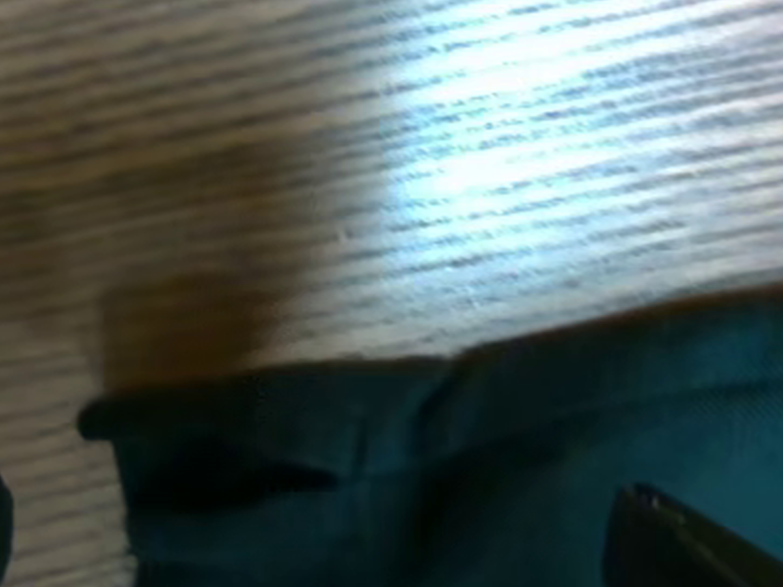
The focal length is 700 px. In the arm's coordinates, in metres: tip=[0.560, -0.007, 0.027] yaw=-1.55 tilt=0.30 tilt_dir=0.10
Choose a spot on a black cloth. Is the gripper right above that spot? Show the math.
Black cloth: pixel (369, 497)
Spot straight below the gripper: (311, 429)
Error right in the image ≈ 0.011 m
Error up in the image ≈ -0.012 m
Image right, in the arm's axes = (cos(yaw), sin(yaw)) = (cos(-1.55), sin(-1.55)) = (0.021, -1.000)
Image up, in the arm's axes = (-sin(yaw), cos(yaw)) = (1.000, 0.021)
Move = error right · image right + error up · image up = 0.011 · (0.021, -1.000) + (-0.012) · (1.000, 0.021) = (-0.012, -0.011) m
Target = tip + move = (0.560, -0.007) + (-0.012, -0.011) = (0.548, -0.018) m
Distance to move = √((-0.012)² + (-0.011)²) = 0.016 m
Lined up (within 0.02 m)? 0.016 < 0.02, so yes
